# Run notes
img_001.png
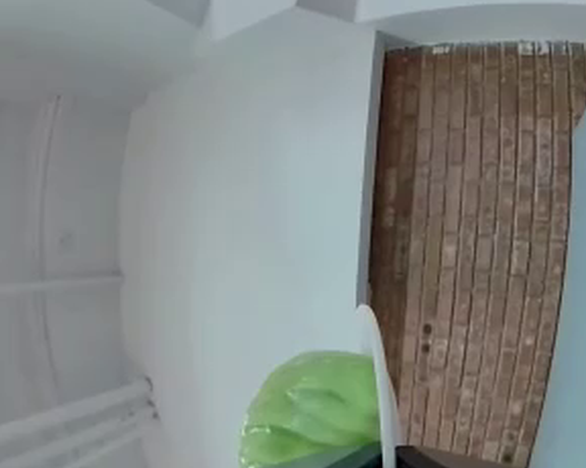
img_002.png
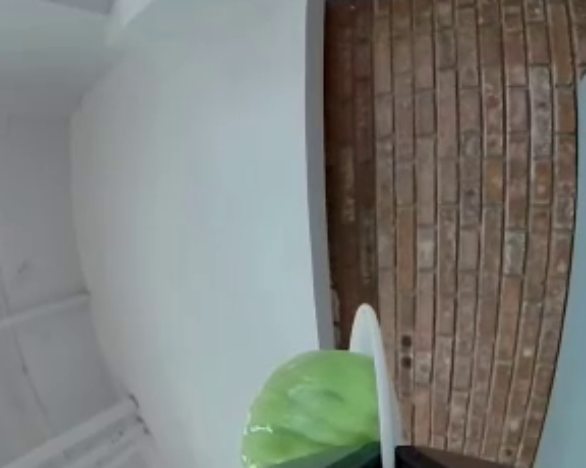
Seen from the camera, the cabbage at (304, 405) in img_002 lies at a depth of 0.108 metres.
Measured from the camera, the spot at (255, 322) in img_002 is 0.944 metres away.
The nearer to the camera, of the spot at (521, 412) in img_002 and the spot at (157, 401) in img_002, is the spot at (521, 412) in img_002.
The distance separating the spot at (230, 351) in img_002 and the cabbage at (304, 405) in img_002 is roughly 1.006 metres.
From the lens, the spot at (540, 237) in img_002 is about 0.570 metres away.
